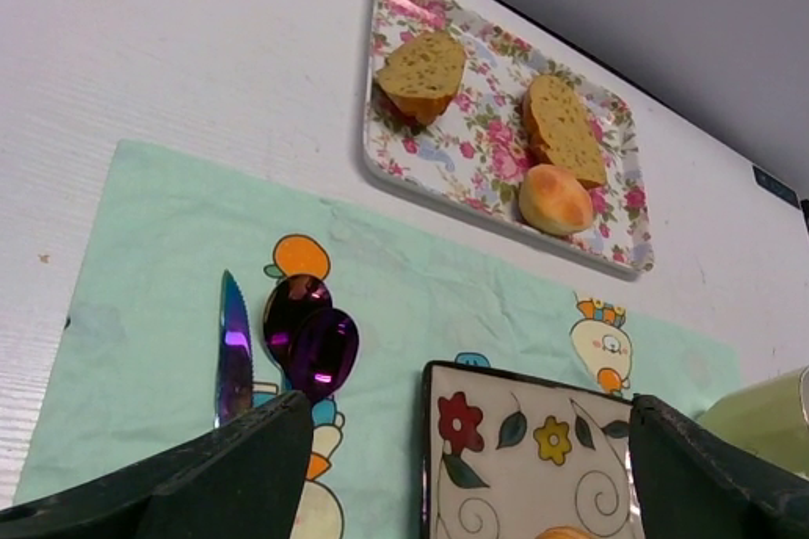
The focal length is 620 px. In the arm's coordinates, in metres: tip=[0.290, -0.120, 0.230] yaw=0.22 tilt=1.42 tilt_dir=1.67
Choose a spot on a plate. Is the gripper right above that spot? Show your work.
Plate: pixel (467, 160)
Spot straight below the gripper: (220, 535)
Offset right in the image ≈ 0.126 m
Offset up in the image ≈ 0.303 m
Image right, in the arm's axes = (cos(yaw), sin(yaw)) = (cos(0.22), sin(0.22)) = (0.976, 0.218)
Image up, in the arm's axes = (-sin(yaw), cos(yaw)) = (-0.218, 0.976)
Move = offset right × image right + offset up × image up = 0.126 × (0.976, 0.218) + 0.303 × (-0.218, 0.976) = (0.057, 0.323) m
Target = tip + move = (0.290, -0.120) + (0.057, 0.323) = (0.347, 0.203) m
Length of the move = √(0.057² + 0.323²) = 0.328 m
Lined up (within 0.02 m)? 0.328 ≥ 0.02, so no
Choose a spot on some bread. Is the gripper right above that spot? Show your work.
Bread: pixel (419, 77)
Spot straight below the gripper: (220, 535)
Offset right in the image ≈ 0.061 m
Offset up in the image ≈ 0.325 m
Image right, in the arm's axes = (cos(yaw), sin(yaw)) = (cos(0.22), sin(0.22)) = (0.976, 0.218)
Image up, in the arm's axes = (-sin(yaw), cos(yaw)) = (-0.218, 0.976)
Move = offset right × image right + offset up × image up = 0.061 × (0.976, 0.218) + 0.325 × (-0.218, 0.976) = (-0.011, 0.330) m
Target = tip + move = (0.290, -0.120) + (-0.011, 0.330) = (0.279, 0.210) m
Length of the move = √((-0.011)² + 0.330²) = 0.330 m
Lined up (within 0.02 m)? 0.330 ≥ 0.02, so no
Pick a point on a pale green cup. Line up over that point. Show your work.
Pale green cup: pixel (792, 419)
Spot straight below the gripper: (220, 535)
Offset right in the image ≈ 0.361 m
Offset up in the image ≈ 0.108 m
Image right, in the arm's axes = (cos(yaw), sin(yaw)) = (cos(0.22), sin(0.22)) = (0.976, 0.218)
Image up, in the arm's axes = (-sin(yaw), cos(yaw)) = (-0.218, 0.976)
Move = offset right × image right + offset up × image up = 0.361 × (0.976, 0.218) + 0.108 × (-0.218, 0.976) = (0.329, 0.184) m
Target = tip + move = (0.290, -0.120) + (0.329, 0.184) = (0.619, 0.064) m
Length of the move = √(0.329² + 0.184²) = 0.377 m
Already lined up (within 0.02 m)? 0.377 ≥ 0.02, so no
